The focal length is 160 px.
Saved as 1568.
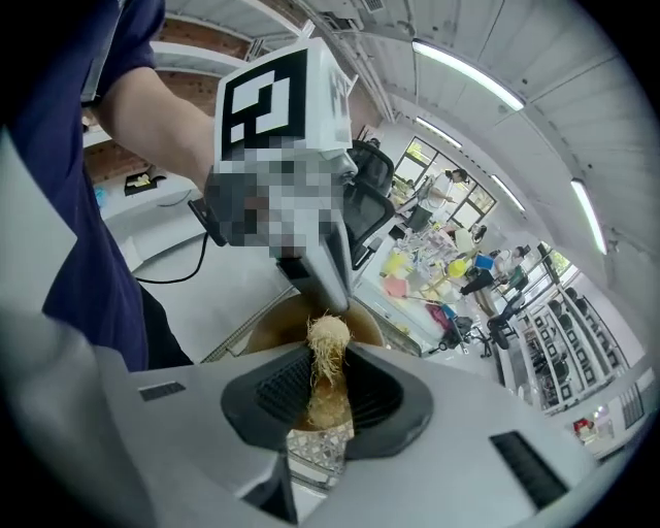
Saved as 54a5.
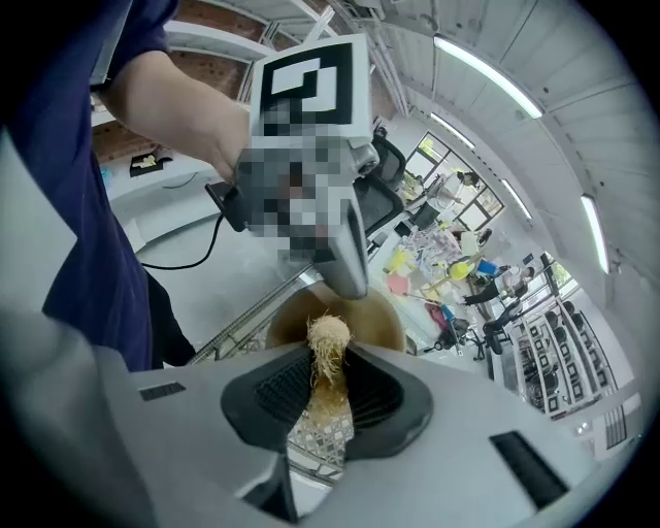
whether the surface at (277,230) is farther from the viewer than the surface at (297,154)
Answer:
yes
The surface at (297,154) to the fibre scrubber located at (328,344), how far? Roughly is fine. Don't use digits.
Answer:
one hundred ten millimetres
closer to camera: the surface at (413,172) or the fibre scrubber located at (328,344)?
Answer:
the fibre scrubber located at (328,344)
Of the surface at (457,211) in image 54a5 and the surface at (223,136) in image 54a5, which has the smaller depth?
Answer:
the surface at (223,136) in image 54a5
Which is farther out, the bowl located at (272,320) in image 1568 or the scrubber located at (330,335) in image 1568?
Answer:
the bowl
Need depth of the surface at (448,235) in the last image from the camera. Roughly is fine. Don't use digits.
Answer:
one thousand nine hundred seventy-two millimetres
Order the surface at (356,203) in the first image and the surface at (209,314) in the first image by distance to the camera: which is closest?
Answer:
the surface at (356,203) in the first image
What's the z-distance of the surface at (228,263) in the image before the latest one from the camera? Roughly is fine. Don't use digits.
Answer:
one thousand one hundred forty-four millimetres
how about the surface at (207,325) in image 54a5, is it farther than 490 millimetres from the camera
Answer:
yes
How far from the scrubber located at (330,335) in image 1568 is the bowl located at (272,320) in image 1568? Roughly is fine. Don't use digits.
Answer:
eighty-two millimetres
